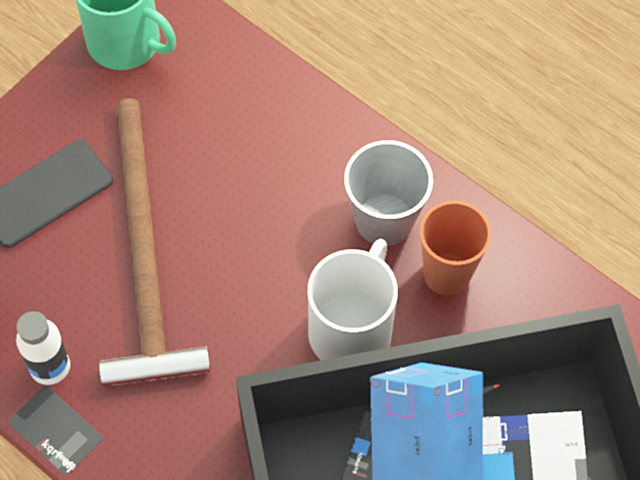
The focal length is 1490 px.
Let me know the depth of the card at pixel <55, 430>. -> 152 cm
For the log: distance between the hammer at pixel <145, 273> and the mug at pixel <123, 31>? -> 28 cm
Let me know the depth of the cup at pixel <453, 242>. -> 159 cm
